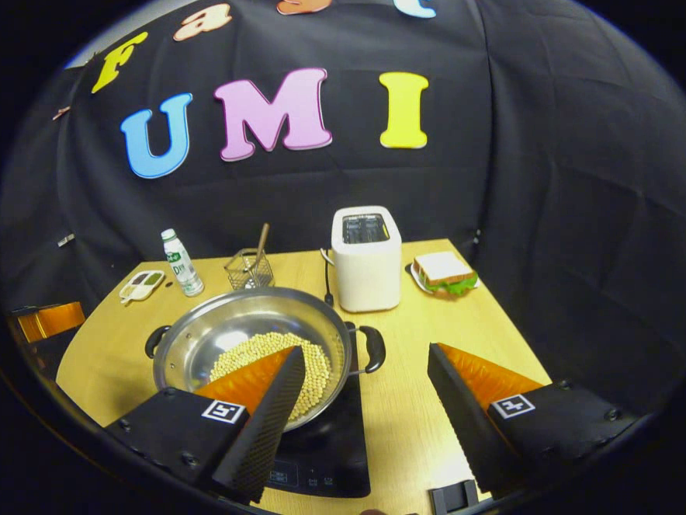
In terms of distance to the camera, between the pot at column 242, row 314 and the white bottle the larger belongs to the white bottle.
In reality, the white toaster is 121mm wide.
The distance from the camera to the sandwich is 507mm.
